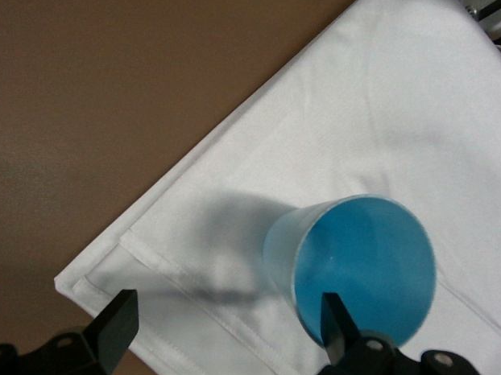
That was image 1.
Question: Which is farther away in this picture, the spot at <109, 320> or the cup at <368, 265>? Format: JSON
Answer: {"estimate": "cup at <368, 265>"}

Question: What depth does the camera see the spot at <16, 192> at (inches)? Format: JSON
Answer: {"estimate_in": 6.8}

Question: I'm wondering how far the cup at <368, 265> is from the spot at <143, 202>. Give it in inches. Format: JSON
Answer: {"estimate_in": 5.6}

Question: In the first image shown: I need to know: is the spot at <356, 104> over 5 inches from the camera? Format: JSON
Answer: {"estimate": true}

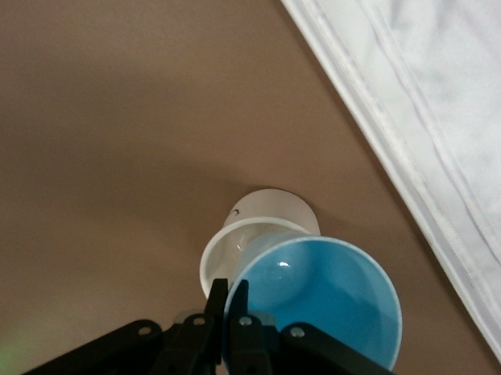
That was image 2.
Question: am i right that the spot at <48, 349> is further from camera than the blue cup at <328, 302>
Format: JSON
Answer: {"estimate": true}

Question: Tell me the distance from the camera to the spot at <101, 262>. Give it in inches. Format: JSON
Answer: {"estimate_in": 11.6}

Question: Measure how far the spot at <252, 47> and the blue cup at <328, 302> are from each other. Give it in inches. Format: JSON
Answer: {"estimate_in": 7.1}

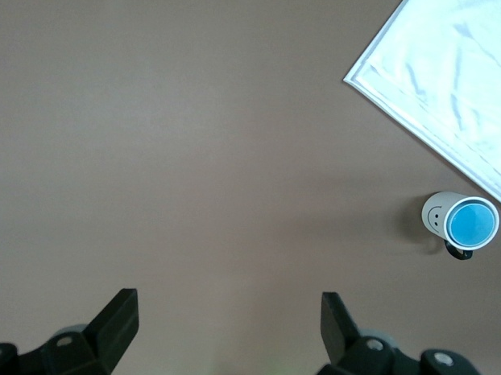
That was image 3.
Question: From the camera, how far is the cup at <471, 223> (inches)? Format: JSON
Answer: {"estimate_in": 20.9}

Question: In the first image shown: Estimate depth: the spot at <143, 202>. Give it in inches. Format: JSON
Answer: {"estimate_in": 7.5}

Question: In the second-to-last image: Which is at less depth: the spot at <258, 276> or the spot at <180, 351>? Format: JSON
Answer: {"estimate": "spot at <180, 351>"}

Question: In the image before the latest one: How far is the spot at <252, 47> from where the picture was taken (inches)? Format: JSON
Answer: {"estimate_in": 8.9}

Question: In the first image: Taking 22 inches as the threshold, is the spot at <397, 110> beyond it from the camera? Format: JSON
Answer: {"estimate": false}

